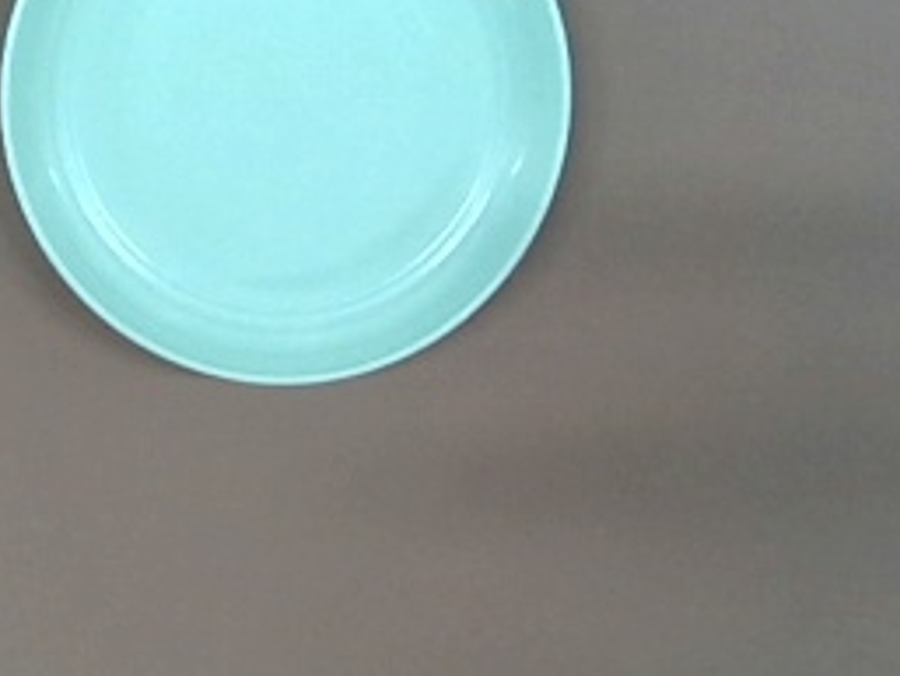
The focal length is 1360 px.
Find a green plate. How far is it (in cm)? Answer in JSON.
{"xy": [292, 96], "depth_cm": 49.0}
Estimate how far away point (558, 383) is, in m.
0.537
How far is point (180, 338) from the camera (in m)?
0.505
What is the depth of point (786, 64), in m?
0.498
